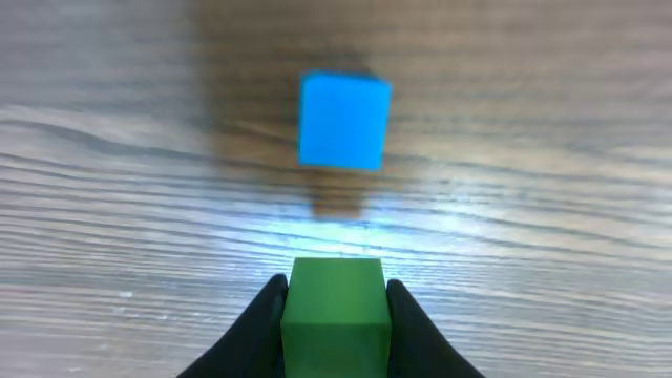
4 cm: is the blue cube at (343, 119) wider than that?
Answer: No
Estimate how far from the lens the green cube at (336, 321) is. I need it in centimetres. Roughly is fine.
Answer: 8 cm
